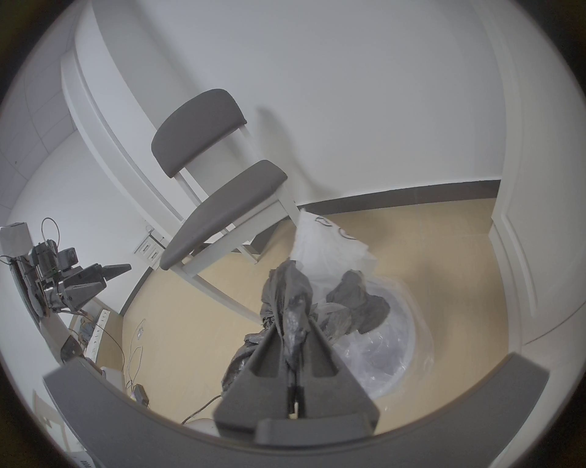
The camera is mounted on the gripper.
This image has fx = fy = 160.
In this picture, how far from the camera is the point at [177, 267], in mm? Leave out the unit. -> 343
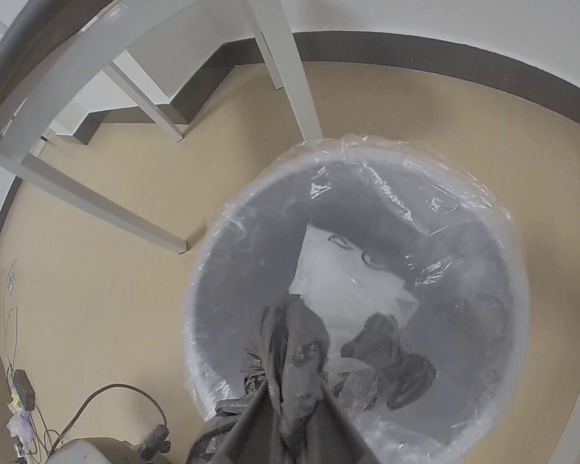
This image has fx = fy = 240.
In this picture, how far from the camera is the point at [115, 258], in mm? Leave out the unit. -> 569
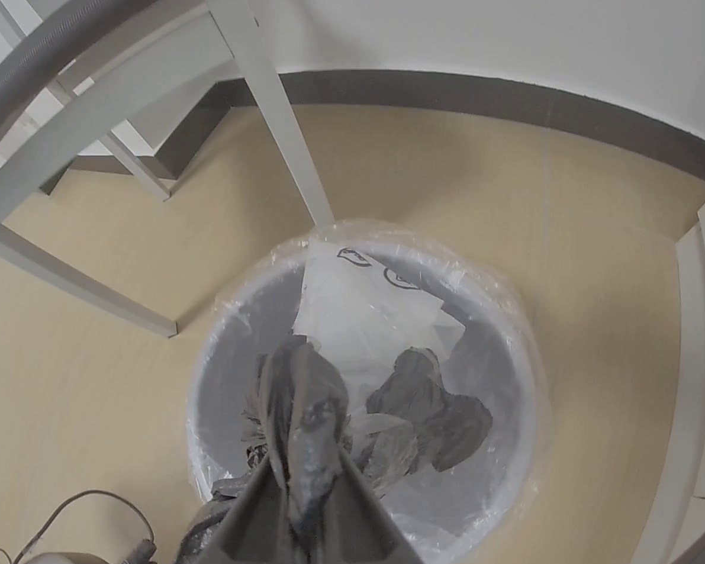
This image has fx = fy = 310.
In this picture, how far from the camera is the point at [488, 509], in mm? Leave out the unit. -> 145
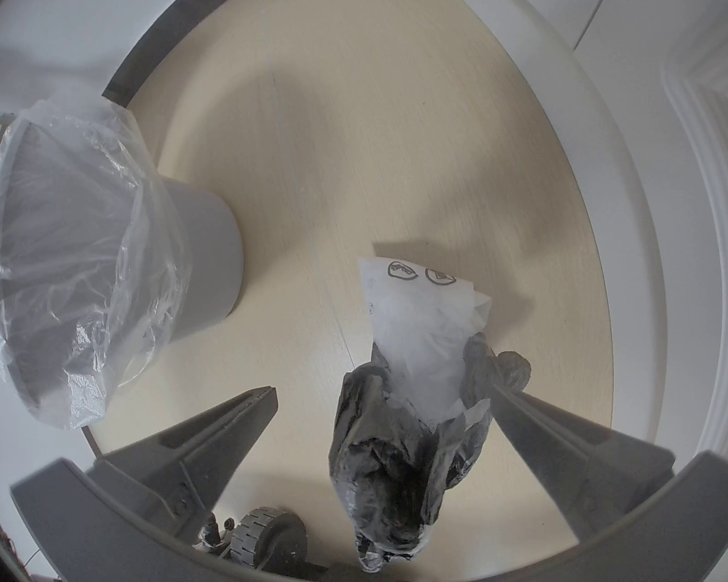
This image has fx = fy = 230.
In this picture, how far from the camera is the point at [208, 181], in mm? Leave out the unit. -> 271
